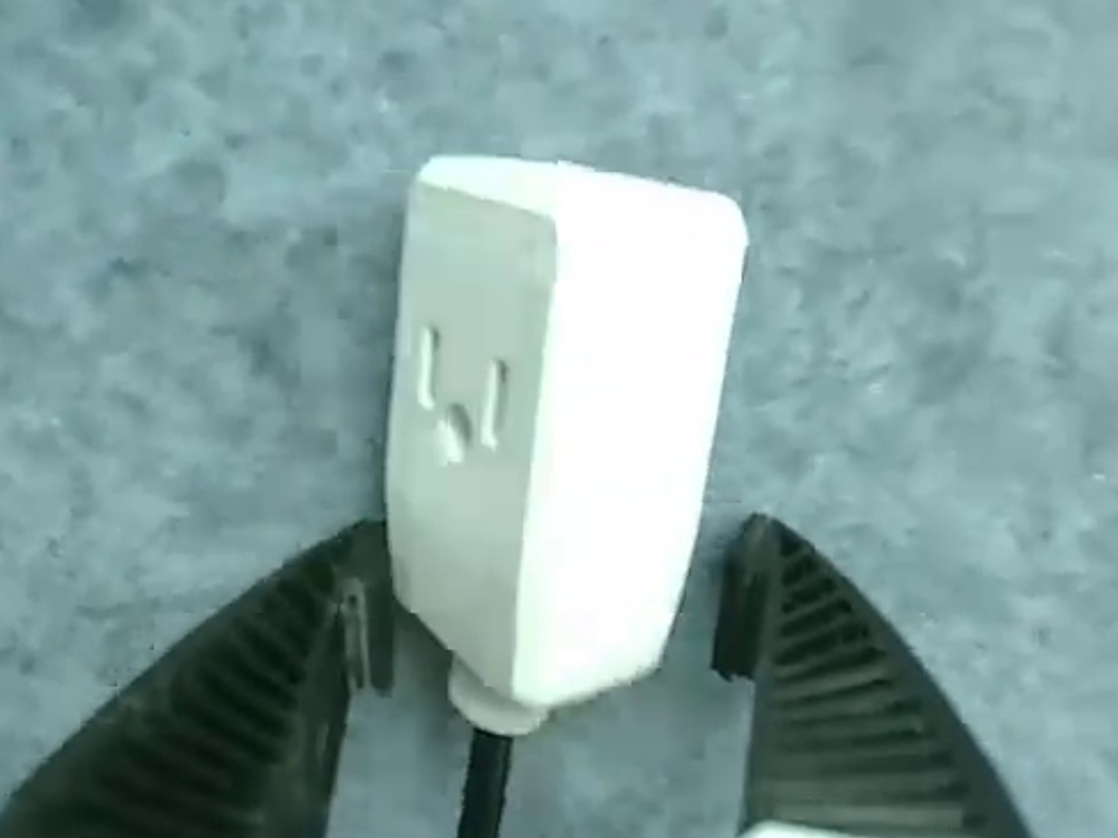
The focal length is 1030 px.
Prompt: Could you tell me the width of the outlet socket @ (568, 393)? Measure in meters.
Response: That'd be about 0.034 meters.

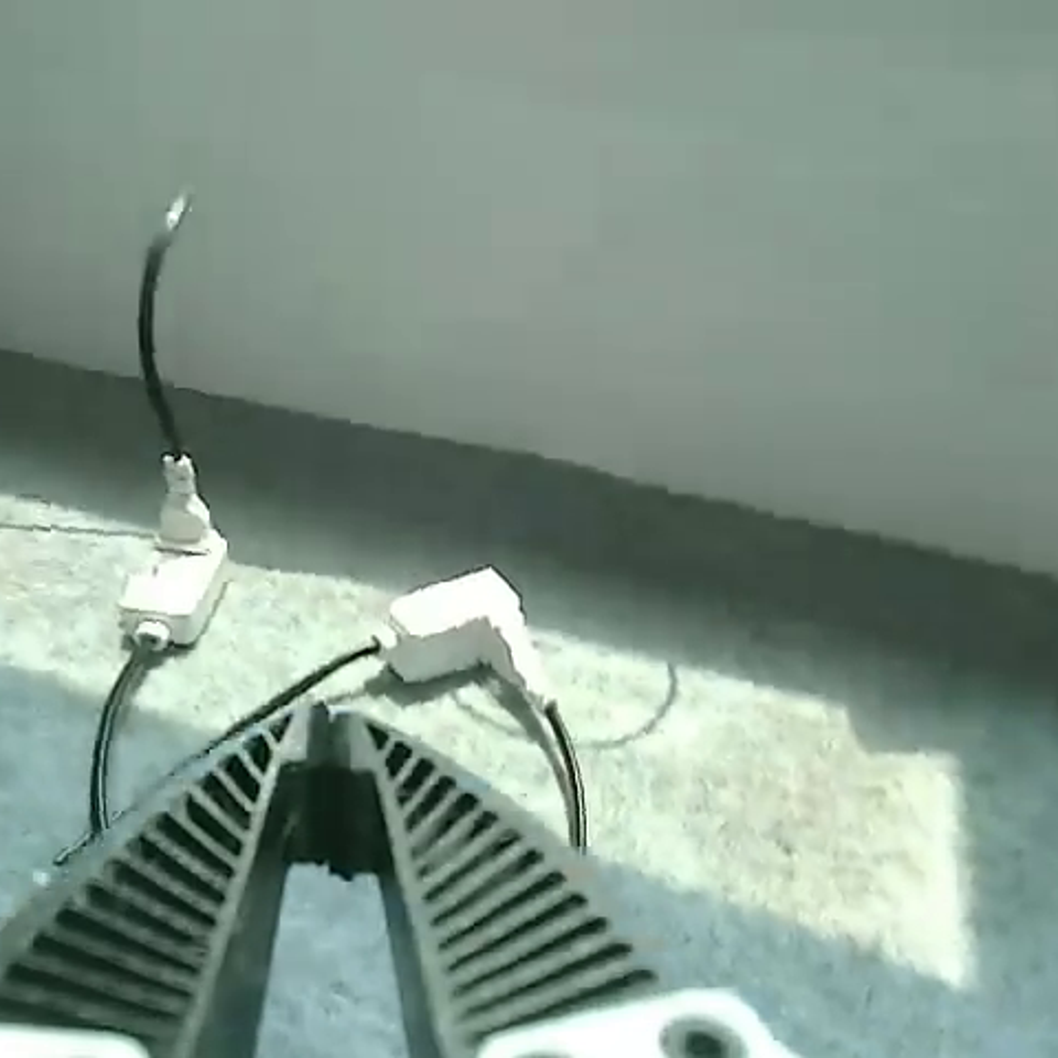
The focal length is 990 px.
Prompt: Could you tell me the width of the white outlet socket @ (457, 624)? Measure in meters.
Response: That'd be about 0.033 meters.

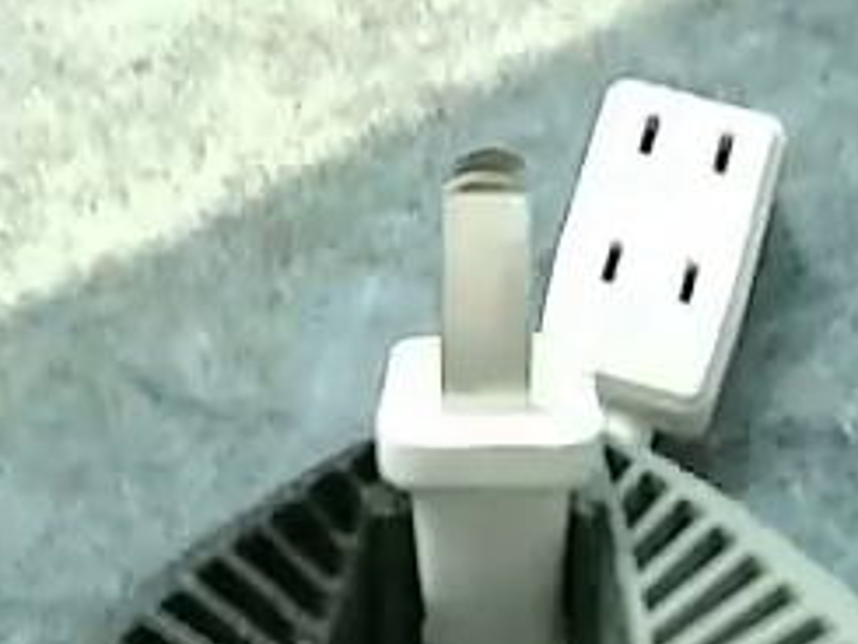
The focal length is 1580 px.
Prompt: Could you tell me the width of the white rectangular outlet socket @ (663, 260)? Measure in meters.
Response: That'd be about 0.030 meters.

